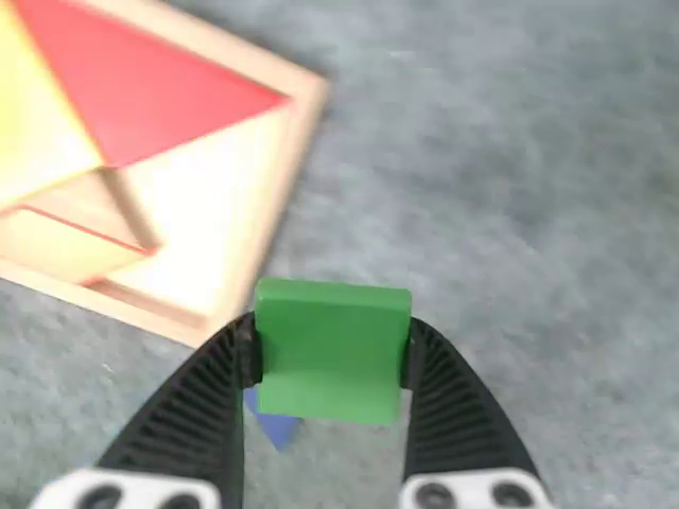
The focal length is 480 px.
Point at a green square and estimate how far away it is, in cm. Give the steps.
Pixel: (333, 318)
Edges: (261, 345), (403, 358)
Span in pixels = √((403 - 261)² + (358 - 345)²) = 143 px
True span ≈ 3.5 cm
Distance = focal length × true span / span in pixels = 480 × 3.5 / 143 = 11.7 cm
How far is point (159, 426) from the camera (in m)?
0.086
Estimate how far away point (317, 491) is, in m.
0.247
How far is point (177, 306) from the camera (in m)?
0.202
